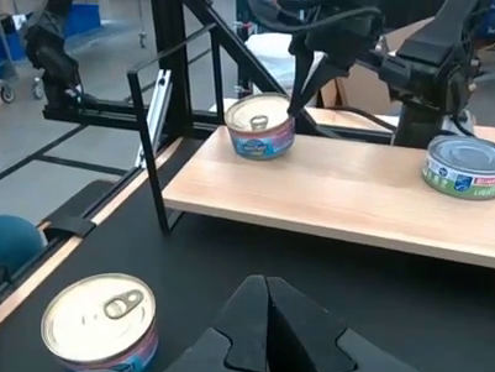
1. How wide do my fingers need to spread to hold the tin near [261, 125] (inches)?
I'd say 3.0 in.
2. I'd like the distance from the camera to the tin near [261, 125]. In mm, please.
Roughly 472 mm from the viewpoint.
